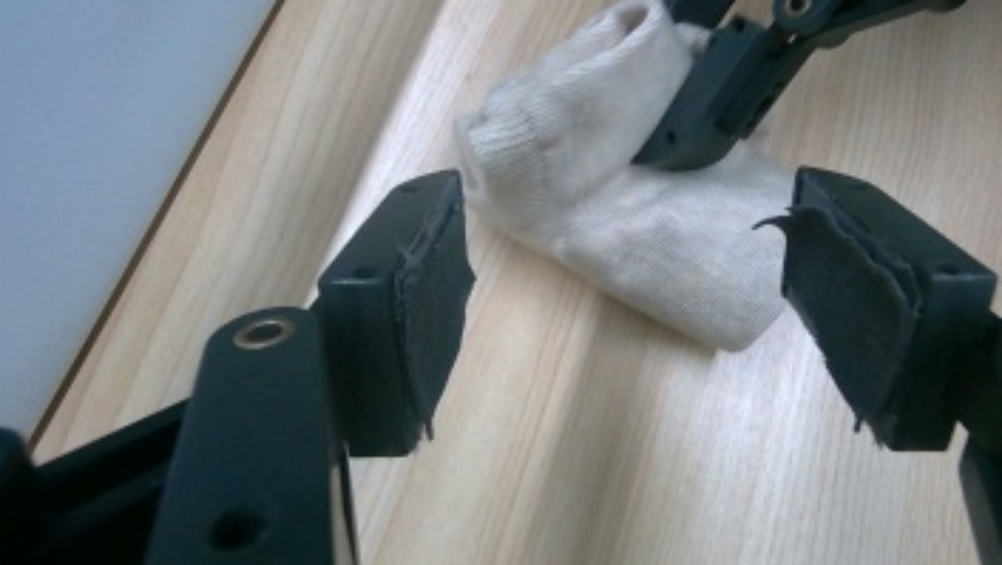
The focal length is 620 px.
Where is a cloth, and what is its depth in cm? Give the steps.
Pixel: (645, 228)
Edges: (544, 57), (745, 345)
Span in the image = √((745 - 544)² + (345 - 57)²) = 351 px
Physical span ≈ 8.1 cm
Depth = focal length × physical span / span in the image = 620 × 8.1 / 351 = 14.3 cm
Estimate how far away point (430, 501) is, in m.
0.142
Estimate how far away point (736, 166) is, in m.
0.142
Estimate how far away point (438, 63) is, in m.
0.178
